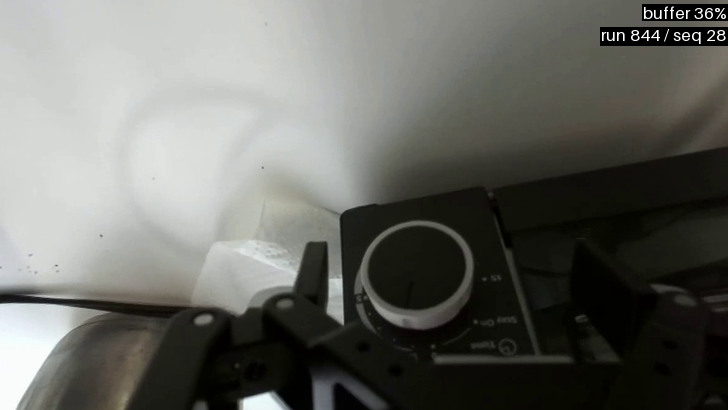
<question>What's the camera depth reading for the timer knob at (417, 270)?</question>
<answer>17.5 centimetres</answer>
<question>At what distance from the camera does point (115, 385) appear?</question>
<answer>25.8 centimetres</answer>
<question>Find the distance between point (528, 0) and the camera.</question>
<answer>17.3 centimetres</answer>
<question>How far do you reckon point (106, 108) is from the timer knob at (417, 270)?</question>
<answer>15.3 centimetres</answer>
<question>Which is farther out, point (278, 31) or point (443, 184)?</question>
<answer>point (443, 184)</answer>
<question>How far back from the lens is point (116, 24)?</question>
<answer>17.5 centimetres</answer>
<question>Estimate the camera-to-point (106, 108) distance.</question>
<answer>20.1 centimetres</answer>
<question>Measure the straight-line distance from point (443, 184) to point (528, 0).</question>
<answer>9.6 centimetres</answer>
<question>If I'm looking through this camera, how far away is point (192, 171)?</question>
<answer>22.8 centimetres</answer>
